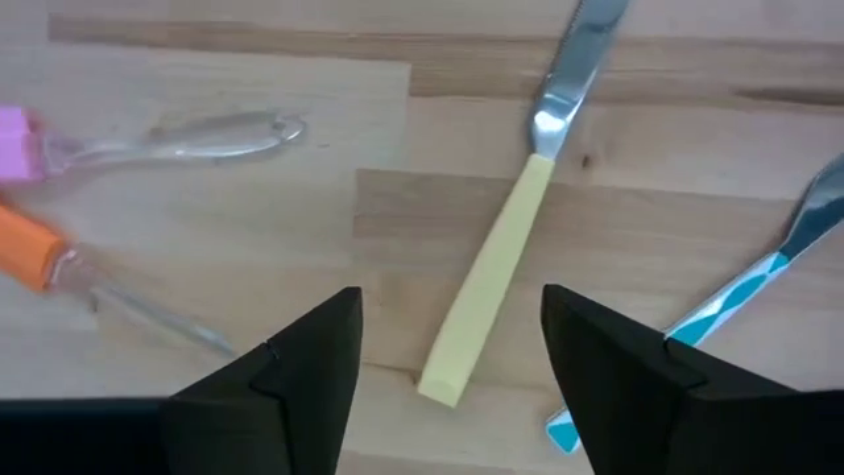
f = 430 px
Input: If the blue-and-white-handled utensil at column 773, row 276 were nudged away from the picture's centre line, which way would it travel, right or left?
Output: right
Input: Which side edge of the image does the yellow-handled knife at column 495, row 276 fail to be nearer to than the blue-and-white-handled utensil at column 773, row 276, left or right?
Output: right
